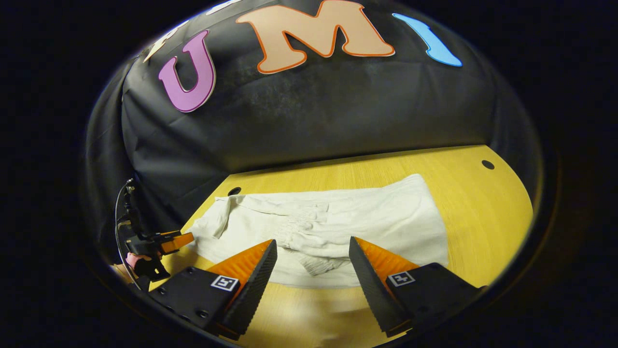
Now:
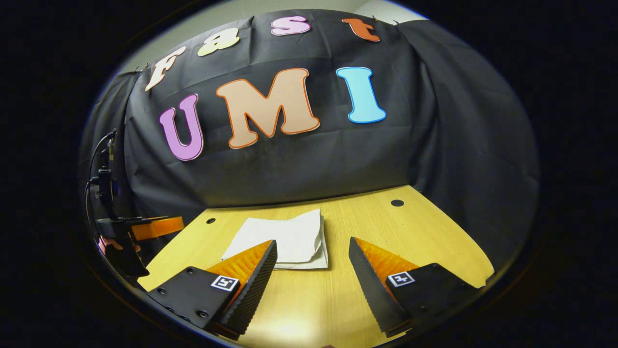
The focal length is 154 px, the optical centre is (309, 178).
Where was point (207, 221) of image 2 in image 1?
[230, 192]
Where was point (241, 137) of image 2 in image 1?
[279, 58]
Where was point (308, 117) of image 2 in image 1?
[378, 42]
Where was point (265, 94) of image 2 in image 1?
[313, 14]
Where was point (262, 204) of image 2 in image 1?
[310, 161]
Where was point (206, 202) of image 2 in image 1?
[227, 165]
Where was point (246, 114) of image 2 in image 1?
[285, 32]
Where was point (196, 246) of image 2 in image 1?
[210, 235]
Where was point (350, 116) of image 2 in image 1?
[429, 53]
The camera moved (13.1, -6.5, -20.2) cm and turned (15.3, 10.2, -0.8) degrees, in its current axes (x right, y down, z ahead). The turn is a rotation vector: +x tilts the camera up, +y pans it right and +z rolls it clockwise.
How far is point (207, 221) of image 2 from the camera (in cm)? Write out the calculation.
In image 1: (230, 192)
Lens distortion: too large to triangulate
Estimated depth ≈ 55.6 cm
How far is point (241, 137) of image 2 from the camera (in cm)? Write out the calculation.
In image 1: (279, 58)
Lens distortion: too large to triangulate
Estimated depth ≈ 49.7 cm
